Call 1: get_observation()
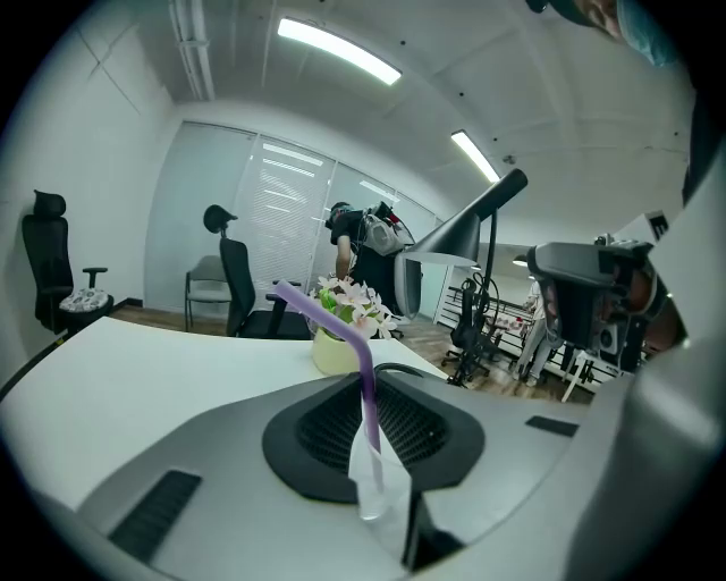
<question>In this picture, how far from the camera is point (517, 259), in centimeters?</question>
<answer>355 centimetres</answer>
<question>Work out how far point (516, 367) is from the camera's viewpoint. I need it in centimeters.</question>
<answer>202 centimetres</answer>
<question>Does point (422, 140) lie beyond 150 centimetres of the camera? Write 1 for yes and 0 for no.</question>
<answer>1</answer>
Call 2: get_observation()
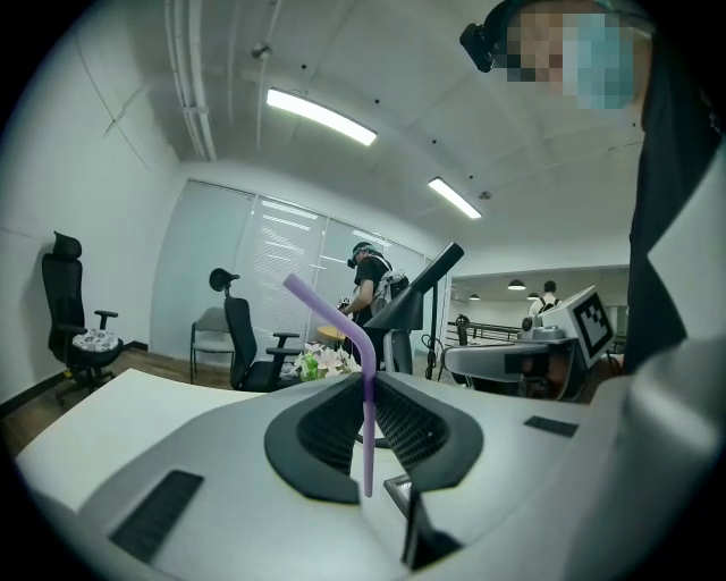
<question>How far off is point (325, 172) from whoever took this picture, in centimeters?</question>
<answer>250 centimetres</answer>
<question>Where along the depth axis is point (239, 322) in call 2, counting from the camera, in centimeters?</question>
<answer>106 centimetres</answer>
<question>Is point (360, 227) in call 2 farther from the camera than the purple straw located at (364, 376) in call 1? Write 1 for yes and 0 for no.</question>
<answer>1</answer>
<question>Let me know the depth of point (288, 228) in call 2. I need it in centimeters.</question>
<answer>226 centimetres</answer>
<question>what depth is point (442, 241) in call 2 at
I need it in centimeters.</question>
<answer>398 centimetres</answer>
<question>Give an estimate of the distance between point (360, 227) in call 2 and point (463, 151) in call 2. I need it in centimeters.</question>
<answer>223 centimetres</answer>
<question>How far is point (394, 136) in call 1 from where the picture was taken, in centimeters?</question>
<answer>236 centimetres</answer>
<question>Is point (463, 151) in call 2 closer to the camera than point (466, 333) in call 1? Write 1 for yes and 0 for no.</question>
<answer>0</answer>
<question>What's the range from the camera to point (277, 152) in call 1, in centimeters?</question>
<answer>169 centimetres</answer>
